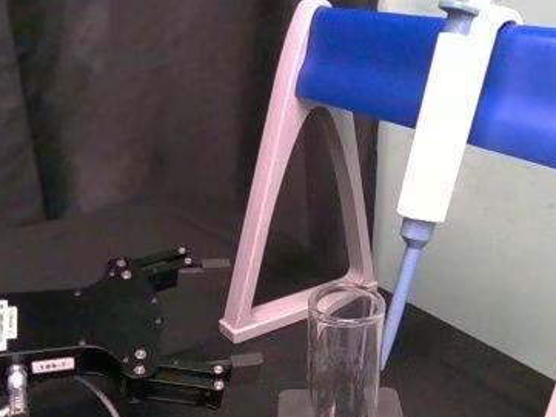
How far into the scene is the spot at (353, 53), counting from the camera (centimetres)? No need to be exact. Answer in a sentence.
The spot at (353, 53) is at a depth of 42 cm.

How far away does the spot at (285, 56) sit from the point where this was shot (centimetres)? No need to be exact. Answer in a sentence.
The spot at (285, 56) sits 47 cm from the camera.

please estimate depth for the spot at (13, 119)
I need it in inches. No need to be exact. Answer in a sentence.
The camera sees the spot at (13, 119) at a depth of 27 in.

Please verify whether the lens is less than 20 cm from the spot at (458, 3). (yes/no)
no

